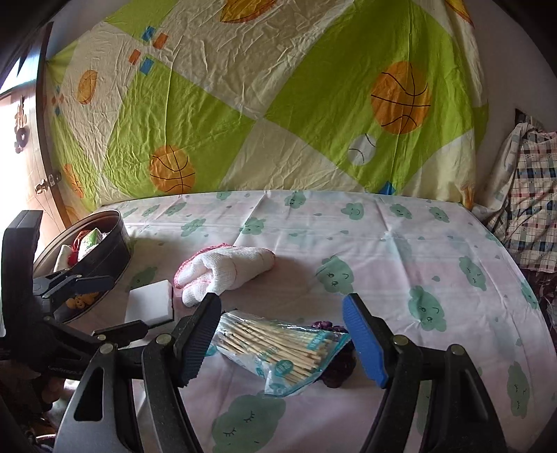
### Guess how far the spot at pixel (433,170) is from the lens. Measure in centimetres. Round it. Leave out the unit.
36

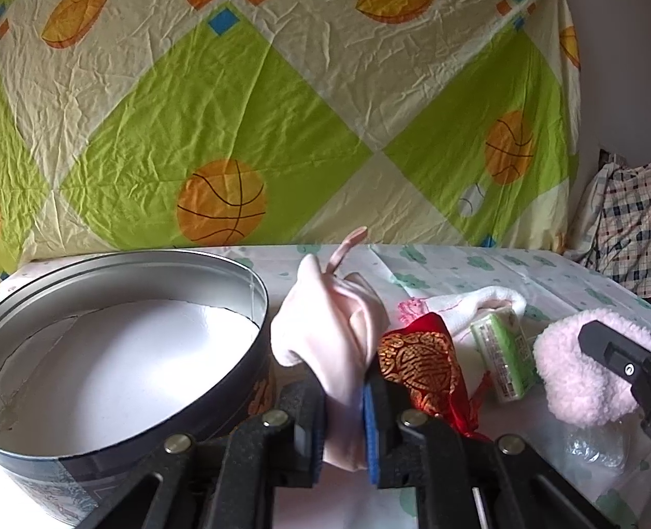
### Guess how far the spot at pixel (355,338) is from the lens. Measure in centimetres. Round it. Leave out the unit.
11

